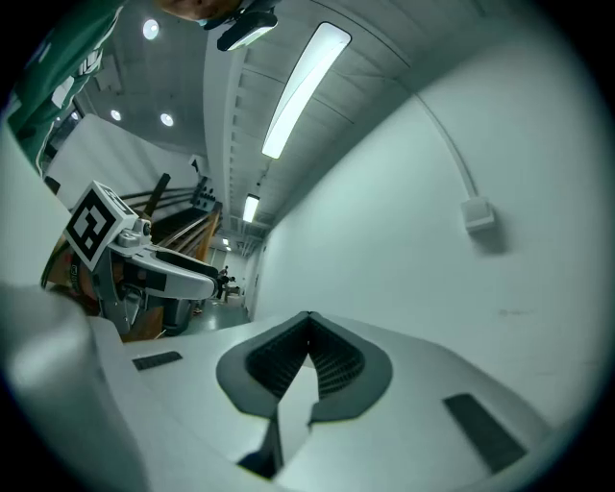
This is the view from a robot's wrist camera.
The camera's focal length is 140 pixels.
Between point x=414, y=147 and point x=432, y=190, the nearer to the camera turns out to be point x=432, y=190.
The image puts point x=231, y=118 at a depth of 109 centimetres.
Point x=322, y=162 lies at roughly 154 centimetres from the camera.
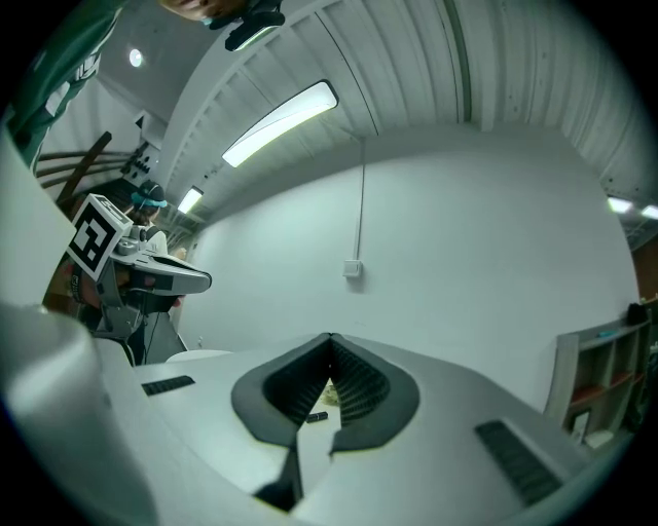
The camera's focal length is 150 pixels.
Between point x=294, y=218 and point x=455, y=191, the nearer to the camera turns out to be point x=455, y=191.
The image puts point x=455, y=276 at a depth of 54 centimetres.
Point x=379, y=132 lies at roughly 107 centimetres from the camera.
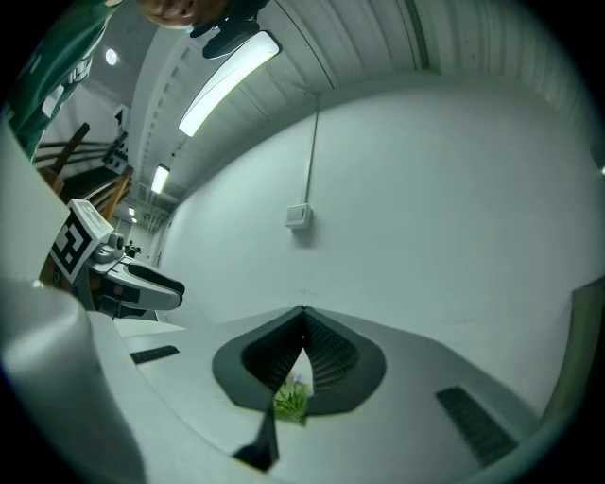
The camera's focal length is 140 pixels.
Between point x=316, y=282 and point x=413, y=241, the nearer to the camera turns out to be point x=413, y=241.
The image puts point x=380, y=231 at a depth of 38 centimetres.
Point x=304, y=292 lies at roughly 44 centimetres from the camera.
